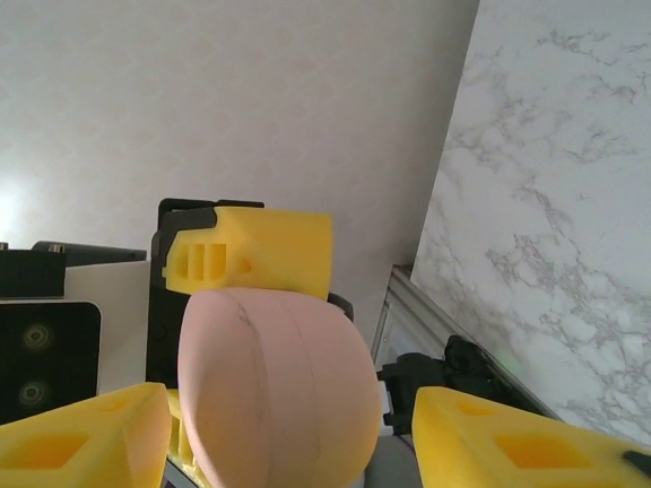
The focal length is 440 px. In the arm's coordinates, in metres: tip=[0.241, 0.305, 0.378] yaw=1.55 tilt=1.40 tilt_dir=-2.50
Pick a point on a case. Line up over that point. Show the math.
Case: at (272, 400)
Where the gripper would land: (295, 398)
Offset right in the image ~ 0.022 m (measured parallel to the ground, though from here the point appears left of the landing spot)
Offset up in the image ~ -0.002 m
Image right, in the arm's axes = (cos(yaw), sin(yaw)) = (cos(1.55), sin(1.55)) = (0.021, 1.000)
Image up, in the arm's axes = (-sin(yaw), cos(yaw)) = (-1.000, 0.021)
Move = offset right * image right + offset up * image up = 0.022 * (0.021, 1.000) + (-0.002) * (-1.000, 0.021) = (0.002, 0.022) m
Target = tip + move = (0.241, 0.305) + (0.002, 0.022) = (0.243, 0.327) m
Distance to move = sqrt(0.002**2 + 0.022**2) = 0.022 m
Lined up to begin with (within 0.02 m)? 0.022 >= 0.02, so no
